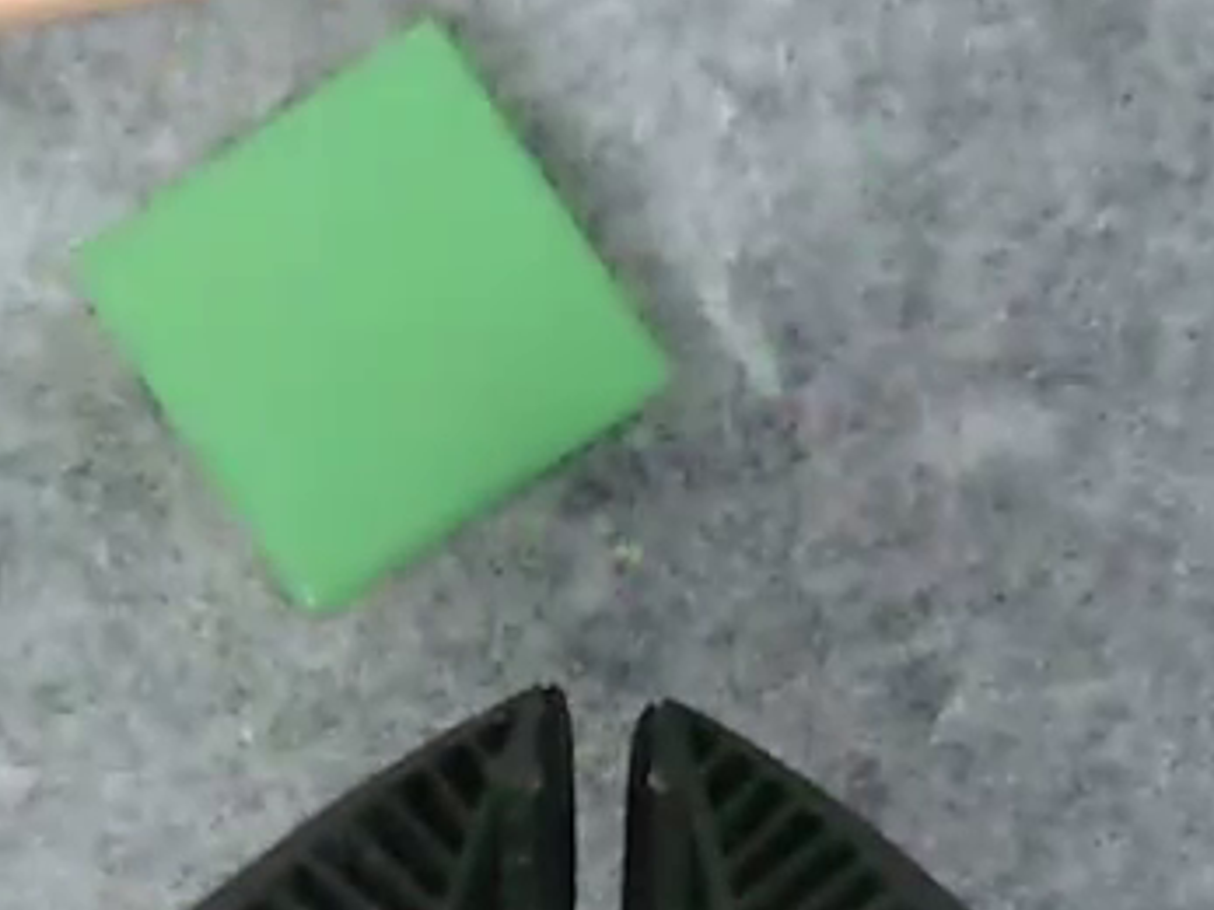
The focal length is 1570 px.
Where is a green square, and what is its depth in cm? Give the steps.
Pixel: (365, 309)
Edge pixels: (186, 441), (556, 196)
Span in the image = √((556 − 186)² + (441 − 196)²) = 444 px
Real span ≈ 3.6 cm
Depth = focal length × real span / span in the image = 1570 × 3.6 / 444 = 12.7 cm
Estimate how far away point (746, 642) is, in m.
0.139
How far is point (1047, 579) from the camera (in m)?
0.140
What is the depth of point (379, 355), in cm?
12.7
